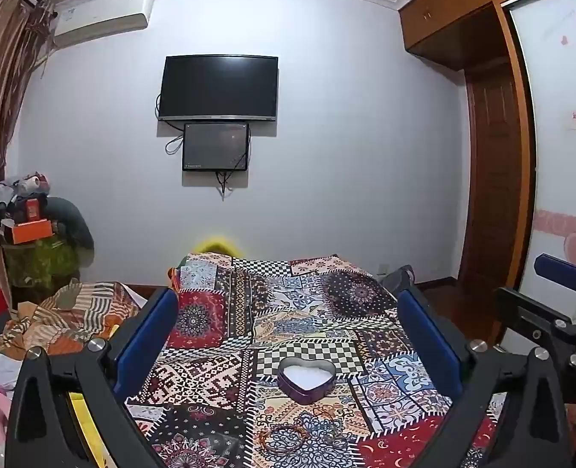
distance from camera to the patchwork-covered bed @ <313, 294>? -> 0.93 meters.
Compare the depth of the open purple heart-shaped tin @ <306, 379> and the spot at <254, 29>. Which is farther? -> The spot at <254, 29>.
Straight-line distance, the open purple heart-shaped tin @ <306, 379> to the spot at <254, 29>? -> 1.89 meters.
Quick check: how far is the spot at <428, 18> from the black flat television @ <219, 87>? -> 1.59 meters.
Depth-wise, which is further back, the spot at <365, 156> or the black flat television @ <219, 87>? -> The spot at <365, 156>.
Range to the spot at <209, 90>? -> 1.34 meters.
Does the spot at <428, 18> sit beyond the 2.4 meters mark from the camera? -> No.
